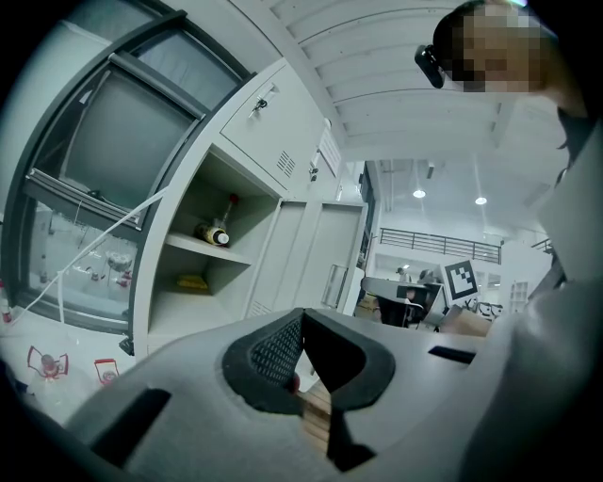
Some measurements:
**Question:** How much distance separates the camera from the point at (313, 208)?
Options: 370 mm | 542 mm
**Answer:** 370 mm

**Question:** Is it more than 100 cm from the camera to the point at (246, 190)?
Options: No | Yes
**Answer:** No

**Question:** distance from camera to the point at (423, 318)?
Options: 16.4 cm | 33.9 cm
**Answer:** 16.4 cm

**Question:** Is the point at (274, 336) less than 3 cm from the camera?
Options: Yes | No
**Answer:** No

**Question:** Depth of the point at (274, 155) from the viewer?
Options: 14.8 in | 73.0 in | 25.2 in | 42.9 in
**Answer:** 14.8 in

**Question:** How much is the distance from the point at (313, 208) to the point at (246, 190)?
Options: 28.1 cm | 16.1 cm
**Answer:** 28.1 cm

